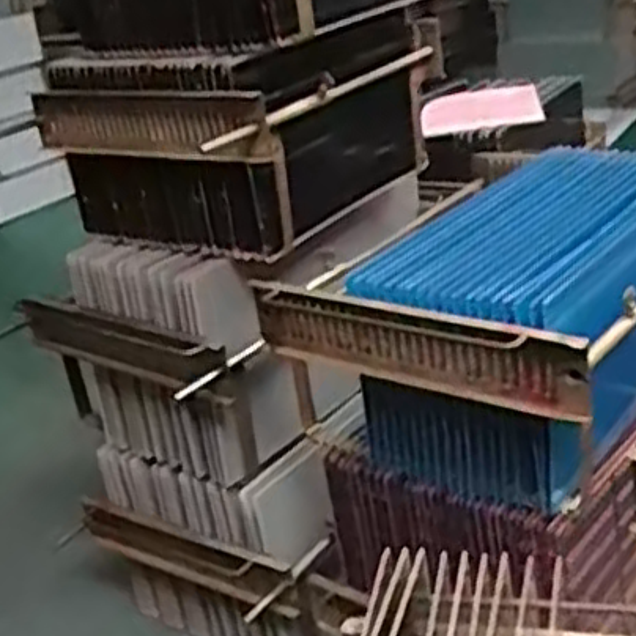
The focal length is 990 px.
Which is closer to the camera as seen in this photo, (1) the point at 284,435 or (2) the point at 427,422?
(2) the point at 427,422

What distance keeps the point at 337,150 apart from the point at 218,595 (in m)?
0.69

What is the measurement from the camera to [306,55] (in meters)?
1.20

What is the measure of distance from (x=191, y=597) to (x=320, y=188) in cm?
67.9

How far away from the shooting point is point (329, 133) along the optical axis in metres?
1.23

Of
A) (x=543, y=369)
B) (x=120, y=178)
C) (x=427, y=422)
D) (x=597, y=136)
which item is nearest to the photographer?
(x=543, y=369)

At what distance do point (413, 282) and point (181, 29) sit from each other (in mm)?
472

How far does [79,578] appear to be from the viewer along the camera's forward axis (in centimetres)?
161.7

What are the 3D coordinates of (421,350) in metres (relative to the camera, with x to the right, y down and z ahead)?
(0.108, 0.034, 1.036)

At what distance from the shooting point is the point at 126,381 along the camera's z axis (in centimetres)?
139.7

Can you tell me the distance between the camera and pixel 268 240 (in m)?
1.22

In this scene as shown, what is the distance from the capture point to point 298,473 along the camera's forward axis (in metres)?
1.37

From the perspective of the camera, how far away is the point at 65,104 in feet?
4.32

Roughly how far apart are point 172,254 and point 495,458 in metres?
0.51

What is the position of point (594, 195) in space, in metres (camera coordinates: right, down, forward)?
(0.340, -0.150, 1.205)

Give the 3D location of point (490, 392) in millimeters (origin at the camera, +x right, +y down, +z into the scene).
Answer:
(173, 75, 996)

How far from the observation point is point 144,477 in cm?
148.4

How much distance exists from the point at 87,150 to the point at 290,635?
73.1cm

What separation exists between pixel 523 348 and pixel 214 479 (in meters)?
0.58

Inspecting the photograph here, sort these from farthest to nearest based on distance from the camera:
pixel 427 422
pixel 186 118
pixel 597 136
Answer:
pixel 597 136 → pixel 186 118 → pixel 427 422

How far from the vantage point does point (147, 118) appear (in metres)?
1.24

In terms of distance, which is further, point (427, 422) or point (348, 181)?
point (348, 181)

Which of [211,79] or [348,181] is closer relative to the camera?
[211,79]
